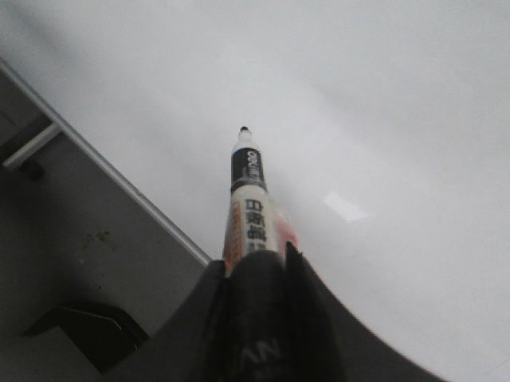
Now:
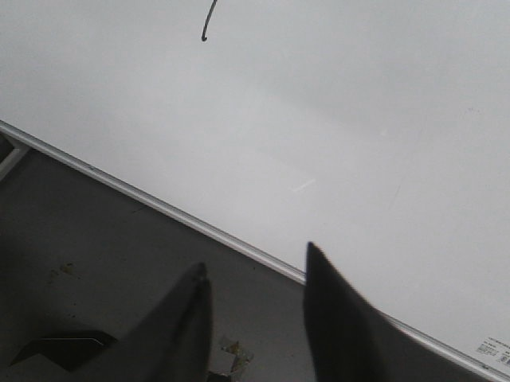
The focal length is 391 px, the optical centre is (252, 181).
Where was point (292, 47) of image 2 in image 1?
[418, 157]
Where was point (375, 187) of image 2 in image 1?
[476, 349]
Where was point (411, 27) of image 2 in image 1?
out of view
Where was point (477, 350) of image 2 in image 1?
out of view
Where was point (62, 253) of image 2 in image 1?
[102, 220]
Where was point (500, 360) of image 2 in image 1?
out of view
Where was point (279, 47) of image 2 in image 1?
[398, 151]
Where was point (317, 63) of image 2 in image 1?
[447, 187]
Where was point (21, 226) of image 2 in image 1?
[69, 183]
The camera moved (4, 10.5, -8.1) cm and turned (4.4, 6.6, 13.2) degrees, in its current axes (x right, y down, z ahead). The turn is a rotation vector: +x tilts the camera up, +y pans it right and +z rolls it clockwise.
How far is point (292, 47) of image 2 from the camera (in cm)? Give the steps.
In image 1: (418, 157)
Lens distortion: small
With the camera's turn undone = (418, 157) rotated by (-4.4, -6.6, -13.2) degrees = (361, 157)
Disparity in y = 157 − 47 = 110 px
Pixels from centre = 157 − 181 = -24 px
Depth = (focal length × move down − pixels from centre × move ahead) / disparity = (391 × 10.5 − (-24) × (-8.1)) / 110 = (4105.5 − 194.4) / 110 = 3911.1 / 110 = 35.6 cm
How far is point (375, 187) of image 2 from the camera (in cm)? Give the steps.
In image 1: (476, 349)
Lens distortion: small
With the camera's turn undone = (476, 349) rotated by (-4.4, -6.6, -13.2) degrees = (460, 324)
Disparity in y = 324 − 187 = 137 px
Pixels from centre = 324 − 181 = 143 px
Depth = (focal length × move down − pixels from centre × move ahead) / disparity = (391 × 10.5 − 143 × (-8.1)) / 137 = (4105.5 − (-1158.3)) / 137 = 5263.8 / 137 = 38.4 cm
